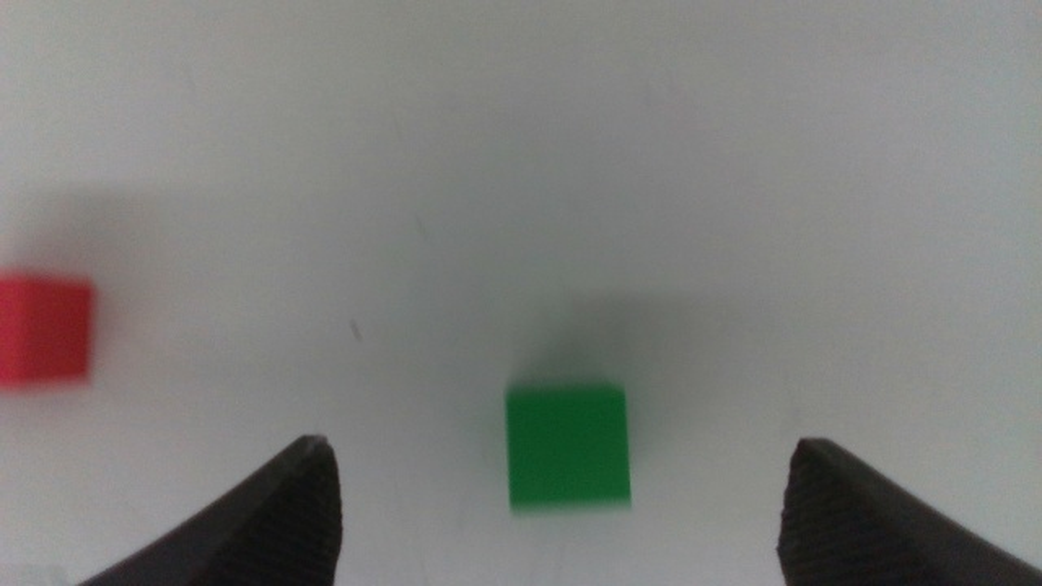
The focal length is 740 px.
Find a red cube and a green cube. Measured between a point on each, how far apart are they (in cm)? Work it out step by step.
Red cube: pixel (46, 331), depth ≈ 30.7 cm
Green cube: pixel (567, 443), depth ≈ 29.6 cm
Offset across the image ≈ 22.0 cm
Depth offset = 30.7 - 29.6 = 1.1 cm
Distance = √(offset across the image² + depth offset²) = √(22.0² + 1.1²) = 22.0 cm
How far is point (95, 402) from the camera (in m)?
0.34
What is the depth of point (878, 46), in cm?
35.9
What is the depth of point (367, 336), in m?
0.35
